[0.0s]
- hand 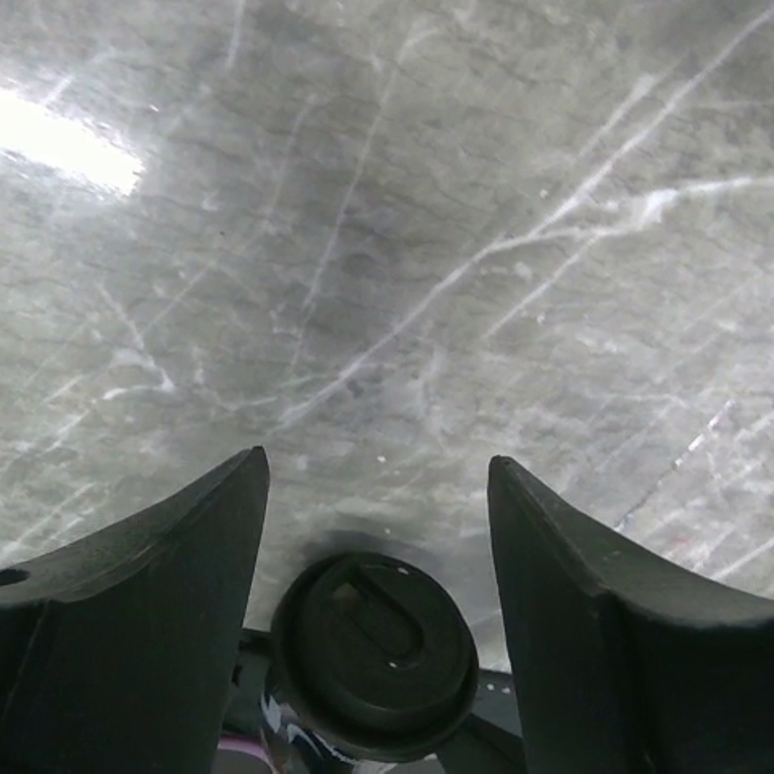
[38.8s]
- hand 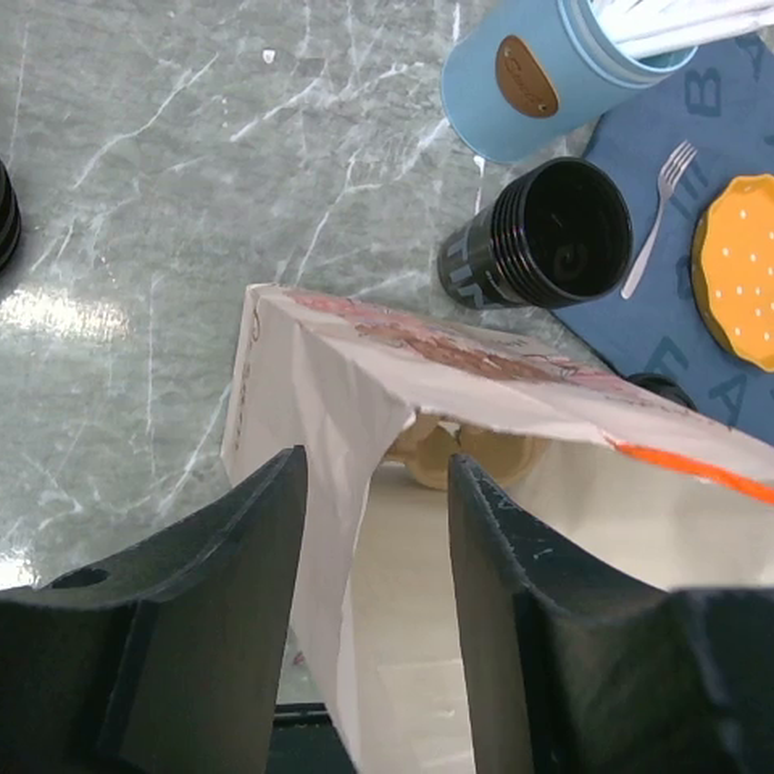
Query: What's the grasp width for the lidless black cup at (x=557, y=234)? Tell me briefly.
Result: Maybe 8.1 centimeters.
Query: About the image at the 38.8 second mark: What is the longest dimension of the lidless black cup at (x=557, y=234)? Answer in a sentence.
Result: My estimate is 13.7 centimeters.
